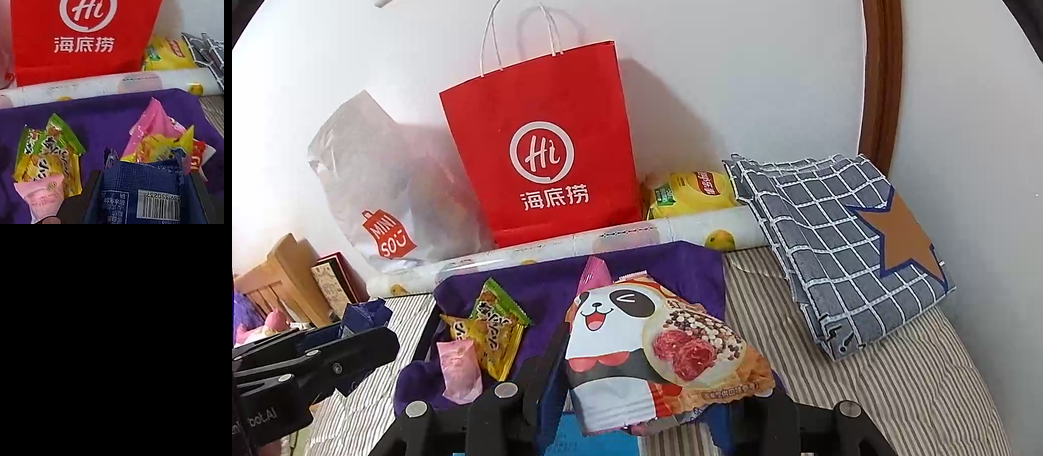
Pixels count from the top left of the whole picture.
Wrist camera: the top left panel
Prompt: Along the viewing direction, how far away is the point at <143, 60>?
Response: 459 millimeters.

Prompt: Please report the distance between the lens and the red paper bag at <87, 2>.
Response: 328 millimeters.

Prompt: how far away is the rolled printed sheet at <43, 99> from the purple cloth at <100, 114>
Response: 91 millimeters.

Prompt: So is the rolled printed sheet at <43, 99> further from the camera than 550 millimeters, would you say? Yes or no?
Response: No.

Prompt: I'm trying to figure out if the purple cloth at <100, 114> or the dark blue snack packet at <140, 202> is closer to the camera. Which?
Response: The dark blue snack packet.

